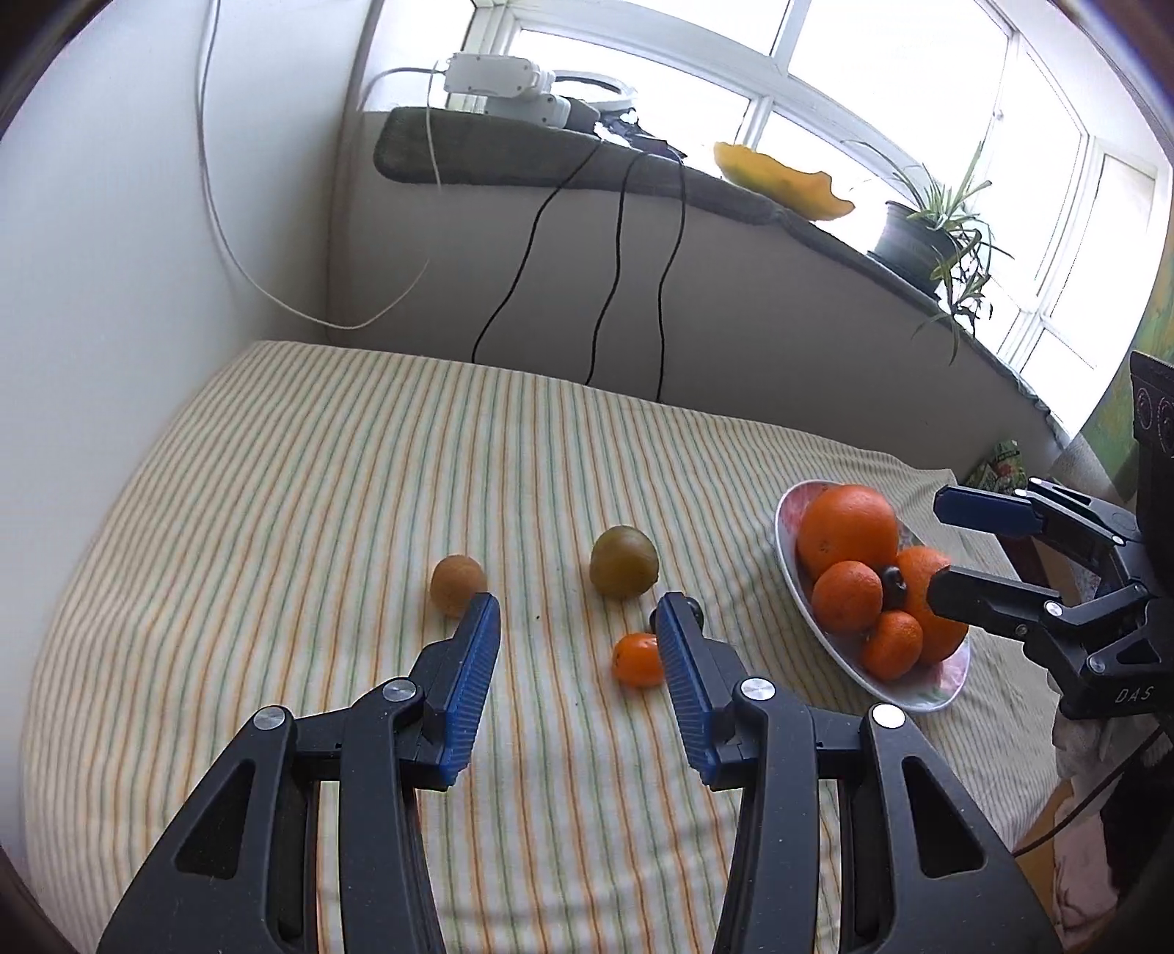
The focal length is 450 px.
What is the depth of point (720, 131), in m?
0.91
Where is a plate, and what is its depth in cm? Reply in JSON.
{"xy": [927, 687], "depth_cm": 18.3}
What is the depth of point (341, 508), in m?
0.21
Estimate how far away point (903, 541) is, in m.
0.28
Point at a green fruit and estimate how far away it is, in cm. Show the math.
Location: (625, 564)
Edges: (624, 525), (624, 598)
Span in pixels = 598 - 525 = 73 px
Actual span ≈ 3.4 cm
Depth = focal length × actual span / span in pixels = 450 × 3.4 / 73 = 21.0 cm
